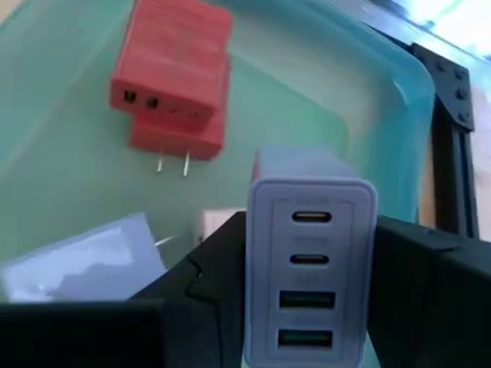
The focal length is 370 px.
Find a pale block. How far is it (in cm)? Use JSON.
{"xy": [82, 258], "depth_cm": 14.5}
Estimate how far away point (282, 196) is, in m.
0.078
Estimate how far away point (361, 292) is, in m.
0.082
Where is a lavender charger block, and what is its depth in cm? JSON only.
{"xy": [309, 229], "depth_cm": 8.0}
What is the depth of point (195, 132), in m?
0.181
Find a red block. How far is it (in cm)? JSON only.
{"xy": [168, 72], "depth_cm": 15.9}
